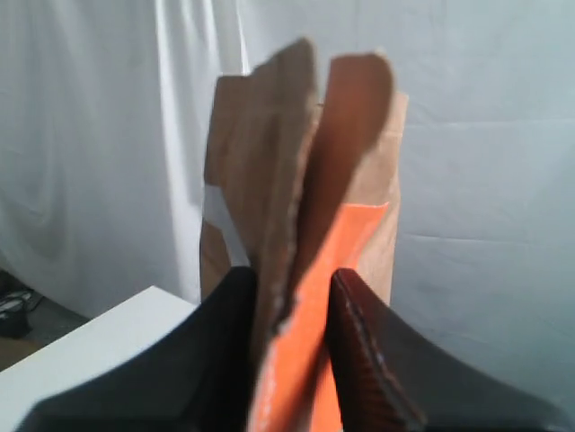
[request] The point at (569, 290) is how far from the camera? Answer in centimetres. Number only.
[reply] 86.3
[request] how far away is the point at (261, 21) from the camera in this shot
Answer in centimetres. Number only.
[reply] 100.4
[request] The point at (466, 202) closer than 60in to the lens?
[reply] Yes
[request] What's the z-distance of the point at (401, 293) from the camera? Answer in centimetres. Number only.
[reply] 108.9
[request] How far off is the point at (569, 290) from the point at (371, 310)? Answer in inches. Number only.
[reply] 37.3
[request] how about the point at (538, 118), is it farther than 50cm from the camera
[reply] Yes
